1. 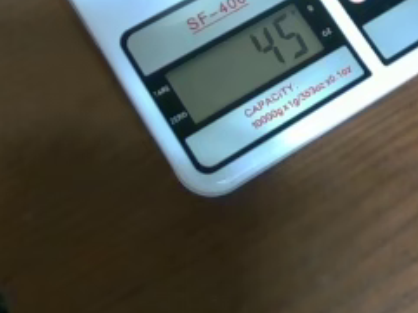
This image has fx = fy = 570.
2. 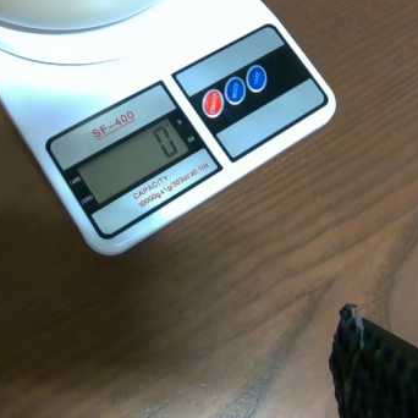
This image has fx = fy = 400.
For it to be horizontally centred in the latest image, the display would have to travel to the right.
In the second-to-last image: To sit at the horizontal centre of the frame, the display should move left.
